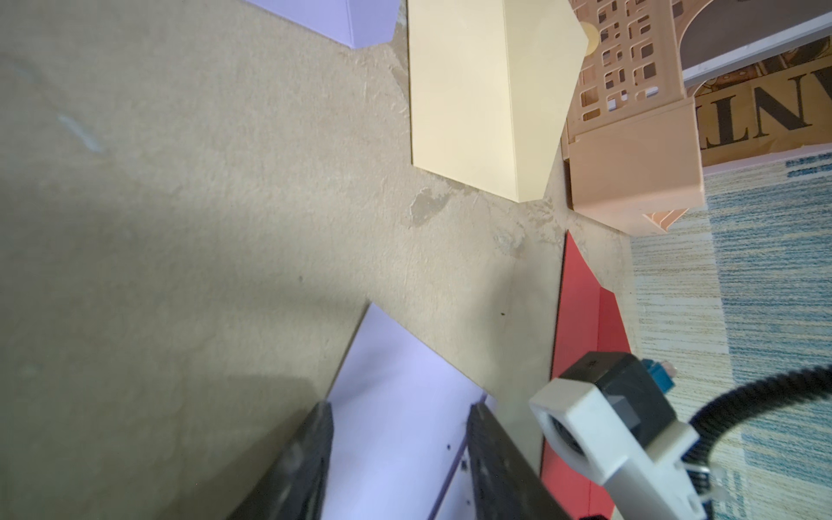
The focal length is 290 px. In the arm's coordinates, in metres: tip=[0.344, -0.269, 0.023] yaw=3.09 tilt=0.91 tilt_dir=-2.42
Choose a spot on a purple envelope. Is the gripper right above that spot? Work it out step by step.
Purple envelope: pixel (359, 22)
Spot straight below the gripper: (378, 405)
Offset right in the image ≈ -0.008 m
Offset up in the image ≈ 0.138 m
Image right, in the arm's axes = (cos(yaw), sin(yaw)) = (cos(3.09), sin(3.09)) = (-0.999, 0.052)
Image up, in the arm's axes = (-sin(yaw), cos(yaw)) = (-0.052, -0.999)
Move = offset right × image right + offset up × image up = -0.008 × (-0.999, 0.052) + 0.138 × (-0.052, -0.999) = (0.001, -0.138) m
Target = tip + move = (0.344, -0.269) + (0.001, -0.138) = (0.345, -0.407) m
Distance to move = √(0.001² + (-0.138)²) = 0.138 m
Lined up (within 0.02 m)? 0.138 ≥ 0.02, so no
